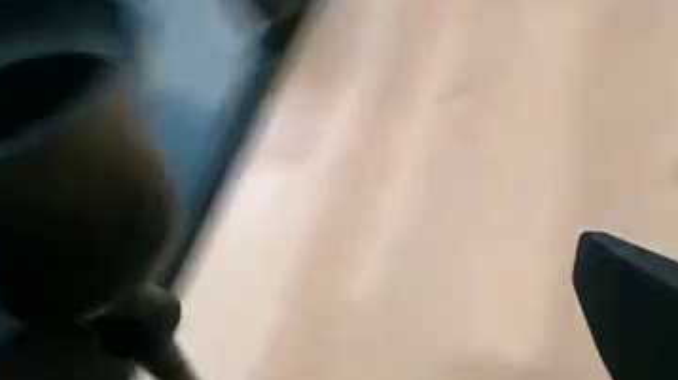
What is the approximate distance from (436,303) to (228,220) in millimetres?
133

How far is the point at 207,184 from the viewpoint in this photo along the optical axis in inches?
14.70

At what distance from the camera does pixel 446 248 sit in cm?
29.4

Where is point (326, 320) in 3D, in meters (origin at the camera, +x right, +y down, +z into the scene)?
(-0.006, 0.061, 0.295)

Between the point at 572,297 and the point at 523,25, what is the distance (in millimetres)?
171

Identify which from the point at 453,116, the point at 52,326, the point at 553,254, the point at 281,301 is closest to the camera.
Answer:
the point at 52,326

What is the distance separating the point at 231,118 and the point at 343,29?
0.318 feet

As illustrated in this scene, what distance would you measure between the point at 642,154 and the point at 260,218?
0.639 feet

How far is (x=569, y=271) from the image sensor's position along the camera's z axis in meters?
0.268

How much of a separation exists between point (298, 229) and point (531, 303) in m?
0.124

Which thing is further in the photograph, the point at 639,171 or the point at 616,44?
the point at 616,44

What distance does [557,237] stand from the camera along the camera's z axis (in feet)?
0.914

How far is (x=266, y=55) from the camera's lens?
0.420 metres

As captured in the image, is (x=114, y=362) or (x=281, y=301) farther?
(x=281, y=301)

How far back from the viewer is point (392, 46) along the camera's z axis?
0.387 meters

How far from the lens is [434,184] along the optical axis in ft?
1.040

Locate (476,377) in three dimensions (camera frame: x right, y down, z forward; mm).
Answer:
(55, 76, 257)

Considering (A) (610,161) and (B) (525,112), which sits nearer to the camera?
(A) (610,161)

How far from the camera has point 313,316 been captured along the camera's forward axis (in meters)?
0.298

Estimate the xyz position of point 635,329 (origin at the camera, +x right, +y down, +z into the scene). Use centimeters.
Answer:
(4.3, 2.0, 9.3)

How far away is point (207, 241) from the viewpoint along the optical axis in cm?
34.8

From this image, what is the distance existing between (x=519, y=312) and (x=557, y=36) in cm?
16.5

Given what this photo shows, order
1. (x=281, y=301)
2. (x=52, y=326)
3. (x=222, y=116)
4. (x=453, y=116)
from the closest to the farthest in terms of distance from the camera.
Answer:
(x=52, y=326)
(x=281, y=301)
(x=453, y=116)
(x=222, y=116)
